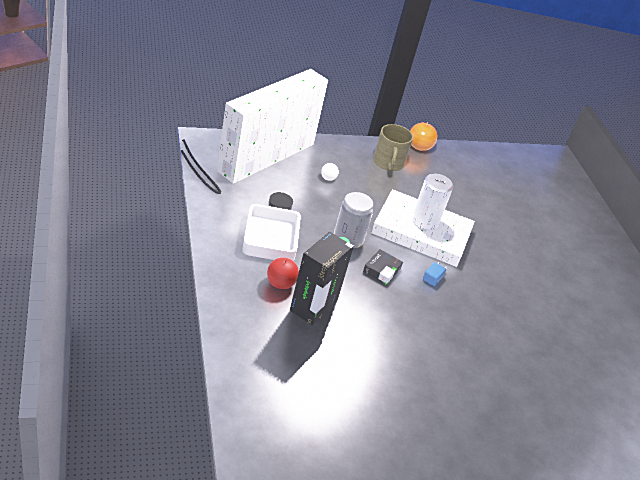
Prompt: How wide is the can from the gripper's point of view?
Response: 0.06 meters

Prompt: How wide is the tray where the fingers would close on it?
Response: 0.12 meters

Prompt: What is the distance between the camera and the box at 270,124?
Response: 1.94 meters

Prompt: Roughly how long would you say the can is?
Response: 0.13 meters

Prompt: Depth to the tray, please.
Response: 1.86 meters

